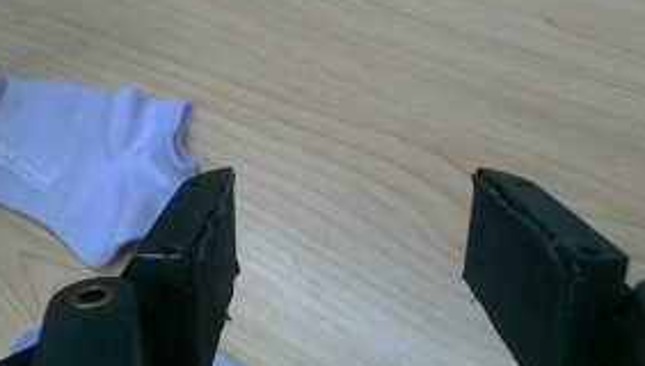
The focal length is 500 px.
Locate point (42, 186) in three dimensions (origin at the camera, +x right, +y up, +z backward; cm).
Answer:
(-14.1, -0.2, -24.7)

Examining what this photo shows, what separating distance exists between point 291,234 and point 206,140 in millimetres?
73

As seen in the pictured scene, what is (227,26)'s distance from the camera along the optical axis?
0.296m

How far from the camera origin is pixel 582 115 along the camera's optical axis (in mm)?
210

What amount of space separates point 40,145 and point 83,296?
231 millimetres

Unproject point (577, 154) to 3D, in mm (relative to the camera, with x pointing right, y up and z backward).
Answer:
(102, 11, -200)

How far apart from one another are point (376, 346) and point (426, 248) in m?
0.042

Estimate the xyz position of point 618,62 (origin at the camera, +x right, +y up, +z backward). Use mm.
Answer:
(131, 53, -221)

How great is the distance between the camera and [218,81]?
269mm

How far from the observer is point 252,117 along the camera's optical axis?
9.76 inches

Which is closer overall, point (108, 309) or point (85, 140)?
point (108, 309)

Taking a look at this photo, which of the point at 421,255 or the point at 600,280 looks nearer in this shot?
the point at 600,280

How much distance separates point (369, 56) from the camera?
257mm

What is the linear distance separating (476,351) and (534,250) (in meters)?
0.100

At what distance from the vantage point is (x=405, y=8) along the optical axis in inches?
10.71

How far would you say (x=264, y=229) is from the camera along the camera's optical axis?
0.688 feet

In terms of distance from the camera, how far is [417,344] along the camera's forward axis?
0.171m

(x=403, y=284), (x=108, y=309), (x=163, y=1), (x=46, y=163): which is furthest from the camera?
(x=163, y=1)

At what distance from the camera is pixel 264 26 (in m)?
0.288

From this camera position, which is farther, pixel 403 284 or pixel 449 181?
pixel 449 181

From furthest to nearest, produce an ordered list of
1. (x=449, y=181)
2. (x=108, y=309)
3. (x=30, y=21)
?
1. (x=30, y=21)
2. (x=449, y=181)
3. (x=108, y=309)

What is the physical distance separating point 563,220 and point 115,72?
0.279m
